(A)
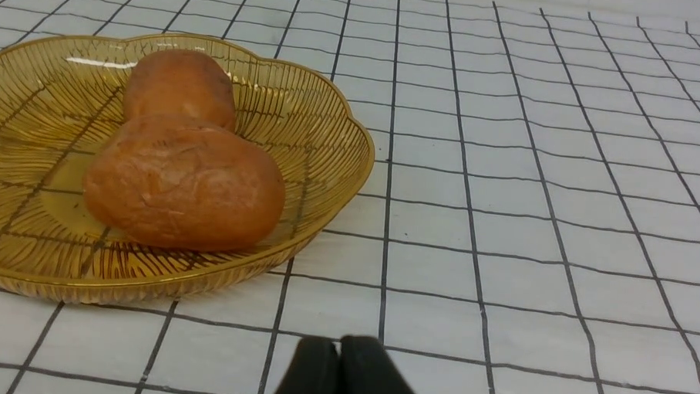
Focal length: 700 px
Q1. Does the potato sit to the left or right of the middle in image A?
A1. left

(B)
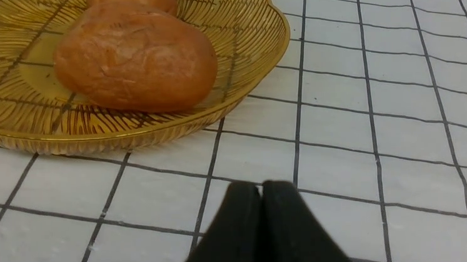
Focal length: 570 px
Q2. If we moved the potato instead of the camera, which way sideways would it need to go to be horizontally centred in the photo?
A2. right

